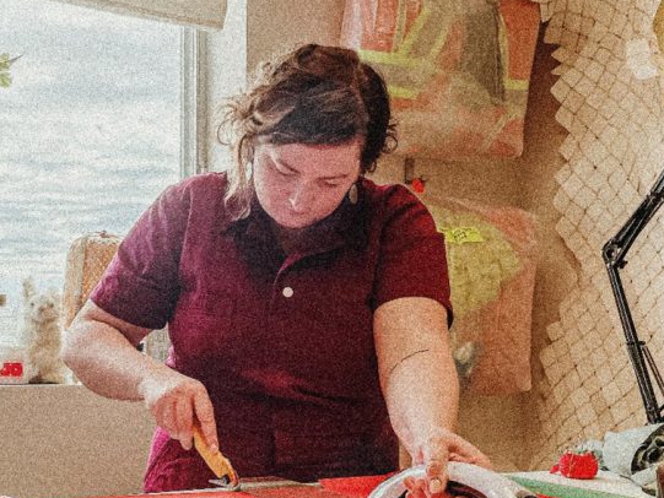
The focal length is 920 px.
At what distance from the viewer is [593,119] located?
284 centimetres

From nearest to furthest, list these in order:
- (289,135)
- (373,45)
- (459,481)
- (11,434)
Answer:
(459,481), (289,135), (11,434), (373,45)

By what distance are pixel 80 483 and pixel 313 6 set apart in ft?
4.95

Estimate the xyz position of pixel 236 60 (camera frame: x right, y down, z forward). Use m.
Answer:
(-0.28, -0.55, 2.70)

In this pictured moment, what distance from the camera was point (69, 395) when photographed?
7.19 ft

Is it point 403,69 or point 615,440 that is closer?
point 615,440

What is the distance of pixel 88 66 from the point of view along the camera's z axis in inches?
107

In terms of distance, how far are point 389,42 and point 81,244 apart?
1.00 metres

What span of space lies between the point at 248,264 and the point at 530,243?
153 cm

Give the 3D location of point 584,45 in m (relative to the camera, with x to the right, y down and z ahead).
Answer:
(0.75, -0.60, 2.87)

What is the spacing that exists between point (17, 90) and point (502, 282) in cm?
150

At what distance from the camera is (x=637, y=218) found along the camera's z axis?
7.09 feet

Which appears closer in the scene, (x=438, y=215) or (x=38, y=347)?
(x=38, y=347)

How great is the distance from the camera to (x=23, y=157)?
2.59 meters

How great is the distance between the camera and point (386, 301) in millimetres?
1444

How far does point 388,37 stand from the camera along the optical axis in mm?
2556

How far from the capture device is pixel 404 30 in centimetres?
257

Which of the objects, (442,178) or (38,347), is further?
(442,178)

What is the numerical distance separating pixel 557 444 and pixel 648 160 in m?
0.89

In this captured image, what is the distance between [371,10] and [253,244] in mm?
1327

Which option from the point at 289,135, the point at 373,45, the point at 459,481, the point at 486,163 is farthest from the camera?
the point at 486,163

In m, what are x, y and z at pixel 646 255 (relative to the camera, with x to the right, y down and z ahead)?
(0.86, 0.02, 2.65)

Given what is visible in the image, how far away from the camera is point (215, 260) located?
4.70 feet
